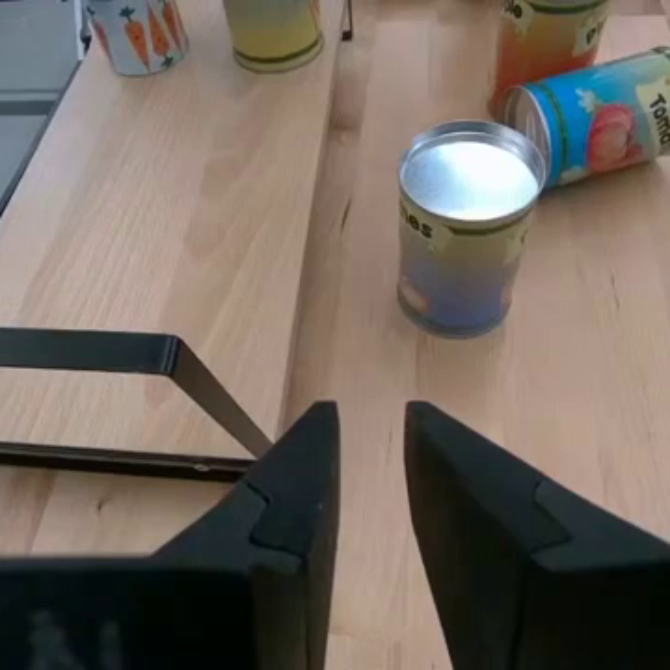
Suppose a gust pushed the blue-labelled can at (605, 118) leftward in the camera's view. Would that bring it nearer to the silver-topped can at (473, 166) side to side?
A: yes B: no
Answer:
A
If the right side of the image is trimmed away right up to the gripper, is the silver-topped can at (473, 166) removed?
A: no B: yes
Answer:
B
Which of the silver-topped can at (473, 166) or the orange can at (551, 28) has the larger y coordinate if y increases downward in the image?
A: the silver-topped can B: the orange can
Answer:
A
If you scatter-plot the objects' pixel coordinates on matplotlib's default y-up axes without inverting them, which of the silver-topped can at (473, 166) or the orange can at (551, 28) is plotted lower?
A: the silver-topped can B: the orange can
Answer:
B
